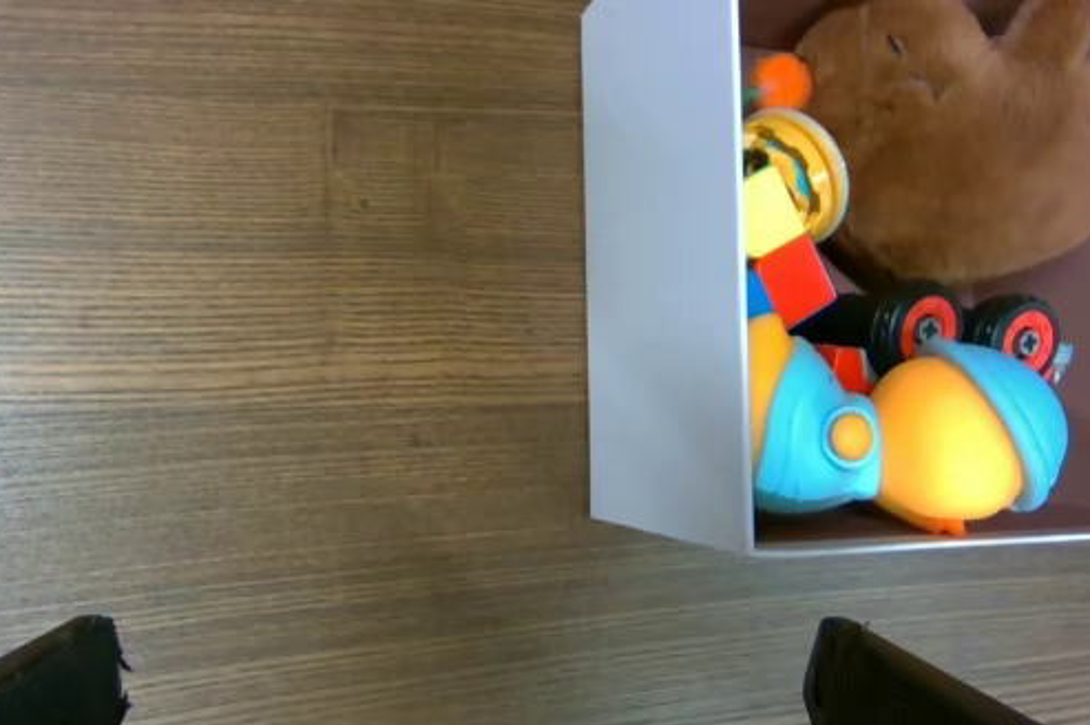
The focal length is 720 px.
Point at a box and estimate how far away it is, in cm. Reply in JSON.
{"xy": [671, 445], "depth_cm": 20.3}
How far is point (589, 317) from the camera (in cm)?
26.4
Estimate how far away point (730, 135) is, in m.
0.178
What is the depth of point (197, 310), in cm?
23.1
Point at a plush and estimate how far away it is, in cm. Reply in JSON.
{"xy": [984, 124], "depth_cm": 22.5}
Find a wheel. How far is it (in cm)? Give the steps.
Location: (1013, 323)
Opposite edges: (973, 308), (1057, 344)
Size in pixels = sqrt((1057 - 973)**2 + (344 - 308)**2) = 91 px
Real size ~ 3.1 cm
Distance from the camera = focal length * real size / size in pixels = 720 * 3.1 / 91 = 24.5 cm
